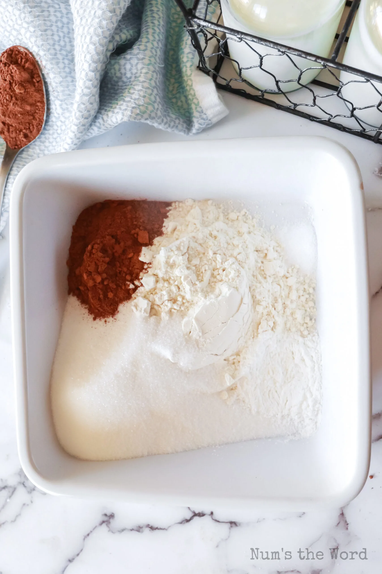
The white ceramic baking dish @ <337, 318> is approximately 10.3 inches in width.
